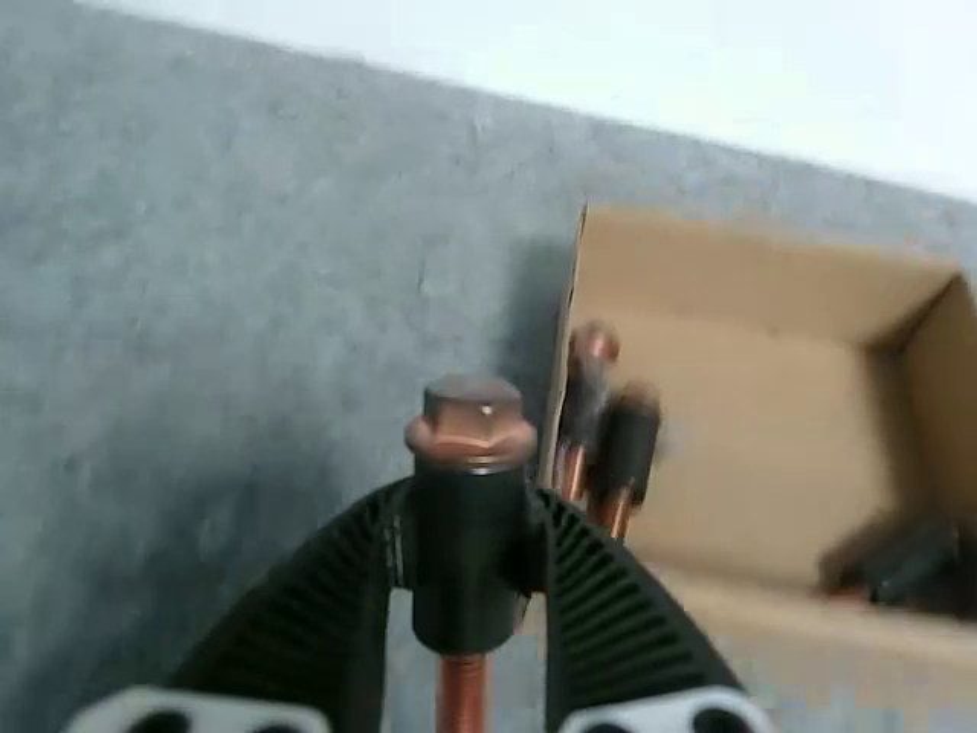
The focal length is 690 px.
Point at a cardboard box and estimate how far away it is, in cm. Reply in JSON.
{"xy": [812, 370], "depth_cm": 30.4}
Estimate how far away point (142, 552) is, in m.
0.228
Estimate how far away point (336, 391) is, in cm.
27.5
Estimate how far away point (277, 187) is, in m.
0.349
